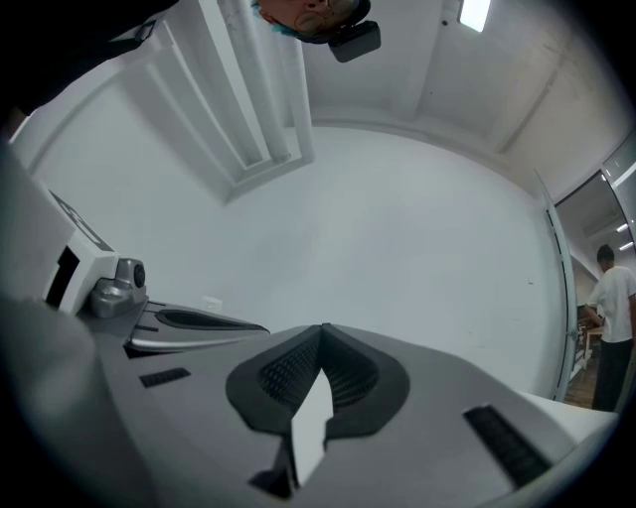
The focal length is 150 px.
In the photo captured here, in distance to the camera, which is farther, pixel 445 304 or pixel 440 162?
pixel 440 162

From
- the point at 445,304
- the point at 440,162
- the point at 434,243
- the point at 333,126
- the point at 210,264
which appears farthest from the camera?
the point at 333,126

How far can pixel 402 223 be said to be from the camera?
0.731 m

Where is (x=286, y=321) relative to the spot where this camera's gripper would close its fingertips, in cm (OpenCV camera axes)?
(-13.9, 25.5, 51.5)

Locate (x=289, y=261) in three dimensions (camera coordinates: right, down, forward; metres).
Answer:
(-0.146, 0.043, 0.716)

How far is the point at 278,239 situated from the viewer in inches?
29.98

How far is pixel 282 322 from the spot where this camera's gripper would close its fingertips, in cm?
59.8

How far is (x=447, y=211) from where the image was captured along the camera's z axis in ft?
2.398

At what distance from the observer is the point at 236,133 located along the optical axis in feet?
2.680

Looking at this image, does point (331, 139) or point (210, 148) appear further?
point (331, 139)

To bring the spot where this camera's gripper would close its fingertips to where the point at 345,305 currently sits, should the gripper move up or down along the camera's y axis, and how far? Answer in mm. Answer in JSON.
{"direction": "down", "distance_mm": 175}

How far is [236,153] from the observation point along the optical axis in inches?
35.10

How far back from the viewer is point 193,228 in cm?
71.1

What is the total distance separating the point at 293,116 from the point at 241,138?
0.470 meters

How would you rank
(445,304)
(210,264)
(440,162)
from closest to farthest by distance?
(445,304), (210,264), (440,162)

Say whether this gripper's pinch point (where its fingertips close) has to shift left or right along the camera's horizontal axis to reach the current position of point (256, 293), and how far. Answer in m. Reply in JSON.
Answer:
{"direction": "left", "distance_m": 0.295}

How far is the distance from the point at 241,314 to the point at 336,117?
6.804 ft

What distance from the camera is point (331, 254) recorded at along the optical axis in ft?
2.325

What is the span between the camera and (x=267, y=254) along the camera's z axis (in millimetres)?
739

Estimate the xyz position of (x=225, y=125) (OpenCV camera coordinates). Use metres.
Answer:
(-0.637, -0.856, 0.729)

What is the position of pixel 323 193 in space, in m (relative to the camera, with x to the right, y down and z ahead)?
(0.021, -0.341, 0.838)

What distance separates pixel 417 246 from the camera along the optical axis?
681 millimetres

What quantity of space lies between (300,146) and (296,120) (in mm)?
177

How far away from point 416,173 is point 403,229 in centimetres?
49.2

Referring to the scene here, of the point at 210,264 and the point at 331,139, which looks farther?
the point at 331,139

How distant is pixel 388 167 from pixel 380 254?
2.091ft

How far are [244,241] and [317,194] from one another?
48.9cm
